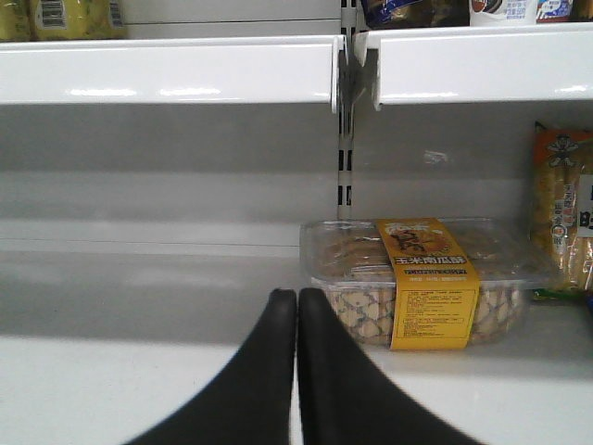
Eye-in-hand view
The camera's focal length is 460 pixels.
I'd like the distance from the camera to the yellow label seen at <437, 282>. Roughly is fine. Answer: 42 cm
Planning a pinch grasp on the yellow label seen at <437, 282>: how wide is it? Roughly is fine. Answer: 7 cm
